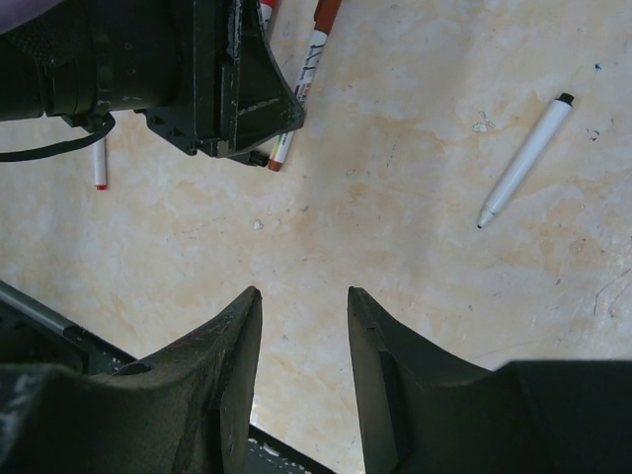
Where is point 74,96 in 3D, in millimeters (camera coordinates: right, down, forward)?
(-95, -57, 151)

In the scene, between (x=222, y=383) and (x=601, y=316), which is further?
(x=601, y=316)

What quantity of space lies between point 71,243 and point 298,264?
27.0 centimetres

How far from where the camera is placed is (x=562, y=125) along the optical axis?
0.21 meters

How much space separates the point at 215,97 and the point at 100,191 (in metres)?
0.25

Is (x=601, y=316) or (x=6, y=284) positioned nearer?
(x=601, y=316)

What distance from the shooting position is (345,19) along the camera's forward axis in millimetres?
260

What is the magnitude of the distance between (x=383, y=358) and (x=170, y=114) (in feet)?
0.56

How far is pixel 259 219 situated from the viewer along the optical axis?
0.992 feet

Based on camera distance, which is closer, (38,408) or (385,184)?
(38,408)

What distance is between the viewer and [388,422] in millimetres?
70

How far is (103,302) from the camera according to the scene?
1.277 ft

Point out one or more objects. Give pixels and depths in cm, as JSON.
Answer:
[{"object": "uncapped pen", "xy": [522, 158], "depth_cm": 21.7}]

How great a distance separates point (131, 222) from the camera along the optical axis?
363mm

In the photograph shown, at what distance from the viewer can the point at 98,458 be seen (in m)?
0.04

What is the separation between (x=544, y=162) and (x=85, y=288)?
1.388 feet

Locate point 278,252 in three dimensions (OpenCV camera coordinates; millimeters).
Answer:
(-28, 9, 297)

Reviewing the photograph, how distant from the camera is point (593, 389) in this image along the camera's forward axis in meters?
0.03
